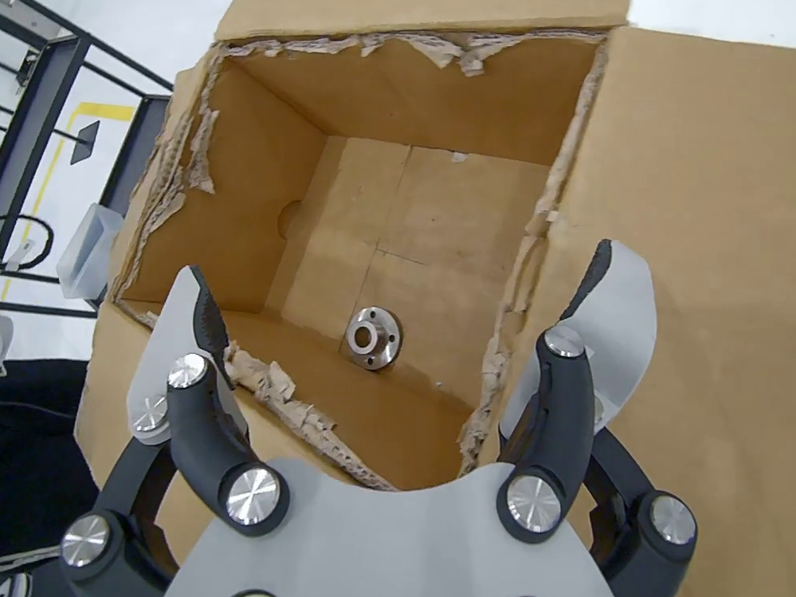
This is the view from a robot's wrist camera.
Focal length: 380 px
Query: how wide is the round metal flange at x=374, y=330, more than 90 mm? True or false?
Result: False.
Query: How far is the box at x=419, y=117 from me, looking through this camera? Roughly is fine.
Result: I'd say 303 mm.
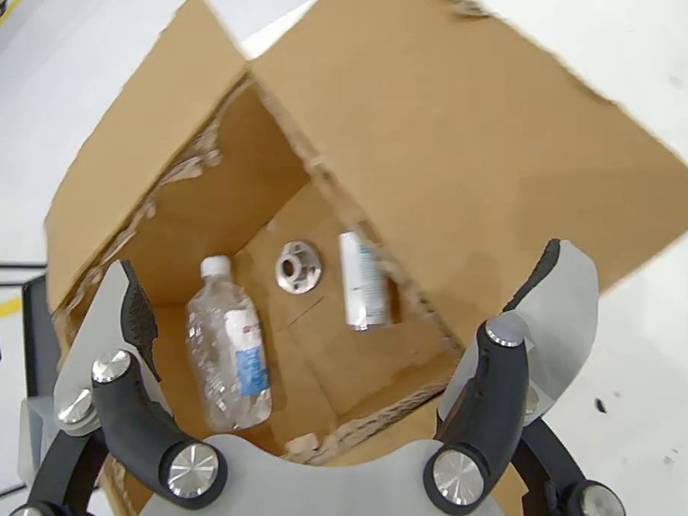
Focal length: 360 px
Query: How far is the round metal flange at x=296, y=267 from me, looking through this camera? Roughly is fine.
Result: I'd say 375 mm.
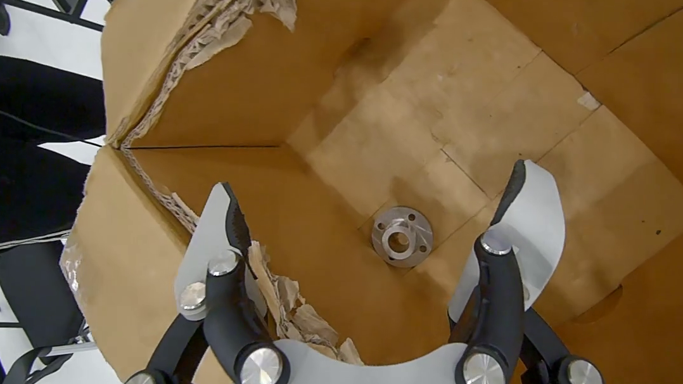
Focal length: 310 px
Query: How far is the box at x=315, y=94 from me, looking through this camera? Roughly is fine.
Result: I'd say 287 mm.
